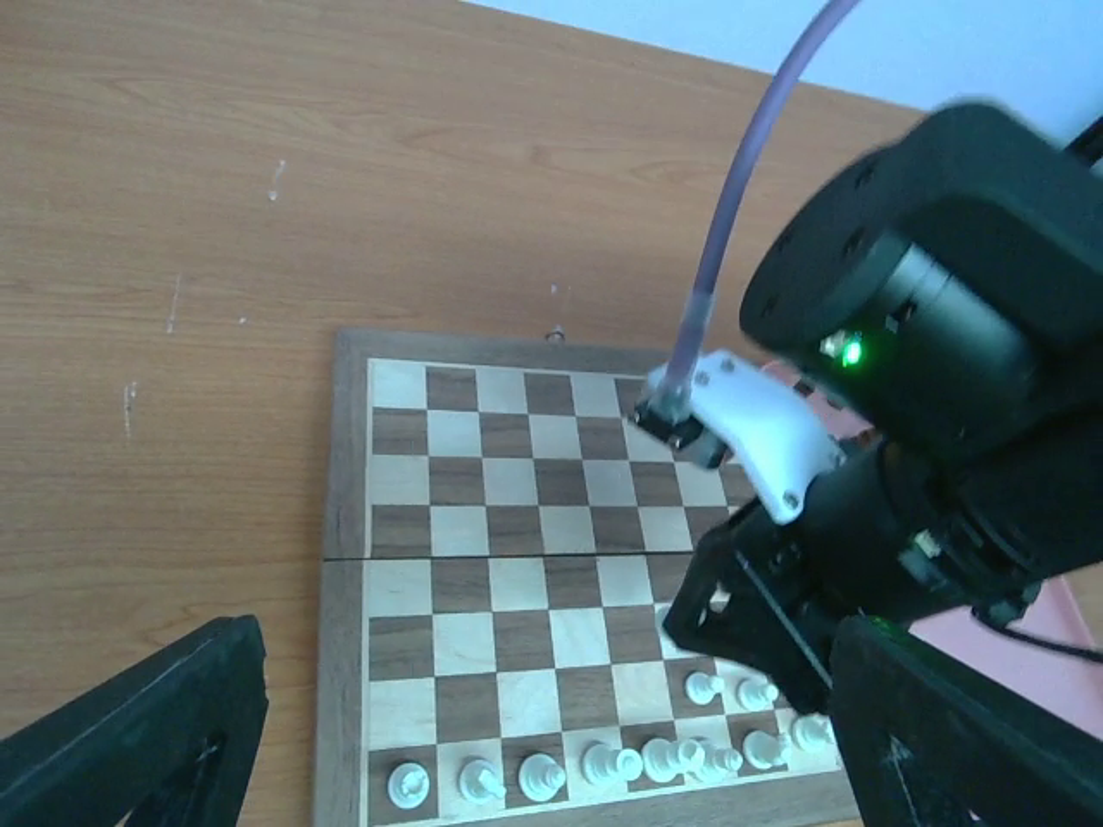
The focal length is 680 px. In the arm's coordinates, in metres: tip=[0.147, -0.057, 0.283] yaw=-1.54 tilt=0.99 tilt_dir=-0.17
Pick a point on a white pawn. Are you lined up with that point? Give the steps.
White pawn: pixel (542, 776)
Spot straight below the gripper: (389, 758)
Gap right in the picture ≈ 0.065 m
Gap up in the picture ≈ -0.007 m
Picture right, in the arm's axes = (cos(yaw), sin(yaw)) = (cos(-1.54), sin(-1.54)) = (0.031, -1.000)
Picture up, in the arm's axes = (-sin(yaw), cos(yaw)) = (1.000, 0.031)
Move = gap right × picture right + gap up × picture up = 0.065 × (0.031, -1.000) + (-0.007) × (1.000, 0.031) = (-0.005, -0.065) m
Target = tip + move = (0.147, -0.057) + (-0.005, -0.065) = (0.142, -0.122) m
Distance to move = √((-0.005)² + (-0.065)²) = 0.065 m
Lined up (within 0.02 m)? 0.065 ≥ 0.02, so no
